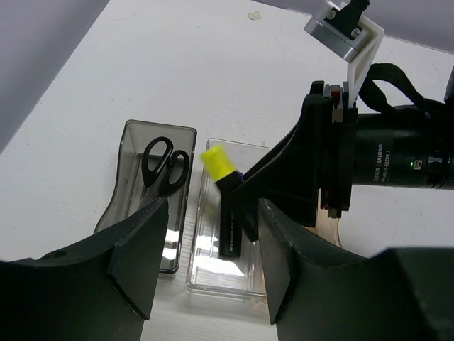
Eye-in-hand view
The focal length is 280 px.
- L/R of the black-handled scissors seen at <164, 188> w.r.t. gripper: Left
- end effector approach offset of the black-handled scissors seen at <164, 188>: 0.114 metres
